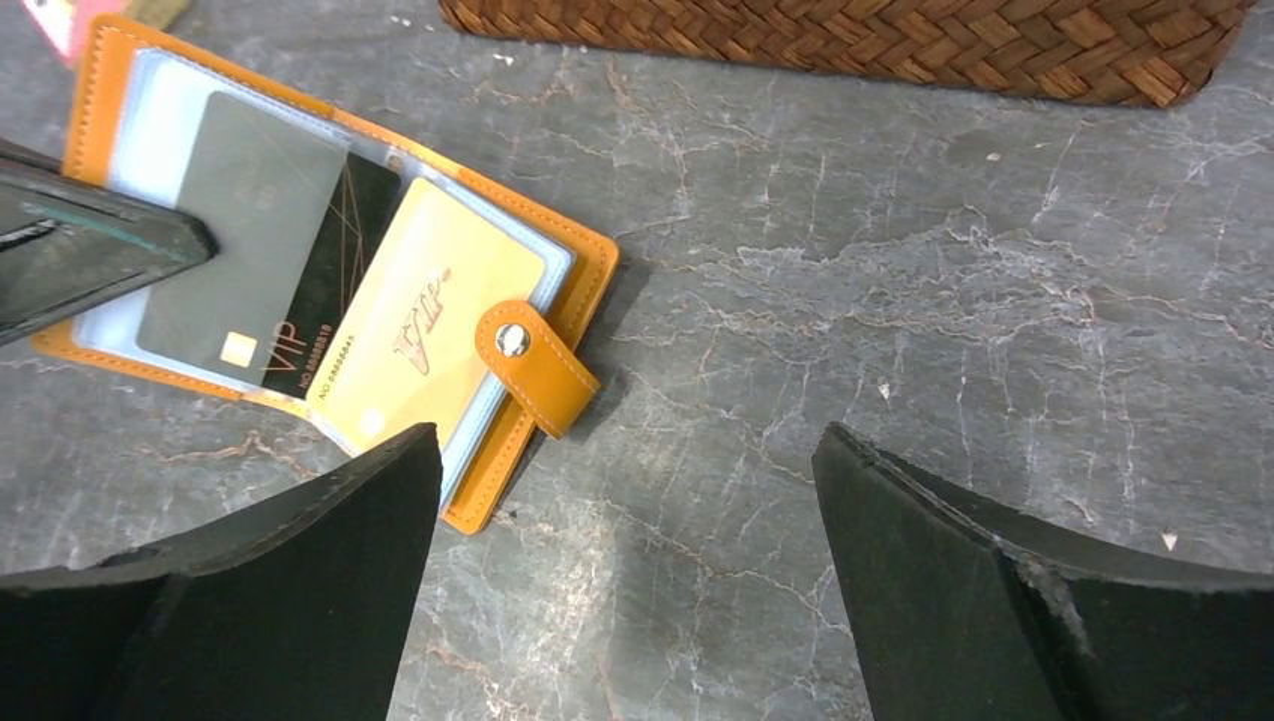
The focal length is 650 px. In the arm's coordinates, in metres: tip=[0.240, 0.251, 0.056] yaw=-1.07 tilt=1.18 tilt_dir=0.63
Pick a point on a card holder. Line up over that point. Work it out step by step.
Card holder: at (541, 374)
Spot straight below the gripper: (677, 461)
Error right in the picture ~ -0.033 m
Error up in the picture ~ 0.023 m
Picture right, in the arm's axes = (cos(yaw), sin(yaw)) = (cos(-1.07), sin(-1.07)) = (0.480, -0.877)
Picture up, in the arm's axes = (-sin(yaw), cos(yaw)) = (0.877, 0.480)
Move = error right * picture right + error up * picture up = -0.033 * (0.480, -0.877) + 0.023 * (0.877, 0.480) = (0.004, 0.040) m
Goal = tip + move = (0.240, 0.251) + (0.004, 0.040) = (0.244, 0.291) m
Distance to move = sqrt(0.004**2 + 0.040**2) = 0.040 m
Lined up already (within 0.02 m)? 0.040 >= 0.02, so no
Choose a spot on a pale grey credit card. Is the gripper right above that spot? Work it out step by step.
Pale grey credit card: at (263, 171)
Spot straight below the gripper: (677, 461)
Error right in the picture ~ -0.105 m
Error up in the picture ~ 0.079 m
Picture right, in the arm's axes = (cos(yaw), sin(yaw)) = (cos(-1.07), sin(-1.07)) = (0.480, -0.877)
Picture up, in the arm's axes = (-sin(yaw), cos(yaw)) = (0.877, 0.480)
Move = error right * picture right + error up * picture up = -0.105 * (0.480, -0.877) + 0.079 * (0.877, 0.480) = (0.019, 0.130) m
Goal = tip + move = (0.240, 0.251) + (0.019, 0.130) = (0.259, 0.381) m
Distance to move = sqrt(0.019**2 + 0.130**2) = 0.131 m
Lined up (within 0.02 m)? 0.131 >= 0.02, so no
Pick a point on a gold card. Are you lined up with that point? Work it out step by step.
Gold card: at (400, 374)
Spot straight below the gripper: (677, 461)
Error right in the picture ~ -0.082 m
Error up in the picture ~ 0.027 m
Picture right, in the arm's axes = (cos(yaw), sin(yaw)) = (cos(-1.07), sin(-1.07)) = (0.480, -0.877)
Picture up, in the arm's axes = (-sin(yaw), cos(yaw)) = (0.877, 0.480)
Move = error right * picture right + error up * picture up = -0.082 * (0.480, -0.877) + 0.027 * (0.877, 0.480) = (-0.016, 0.085) m
Goal = tip + move = (0.240, 0.251) + (-0.016, 0.085) = (0.224, 0.336) m
Distance to move = sqrt((-0.016)**2 + 0.085**2) = 0.086 m
Lined up (within 0.02 m)? 0.086 >= 0.02, so no
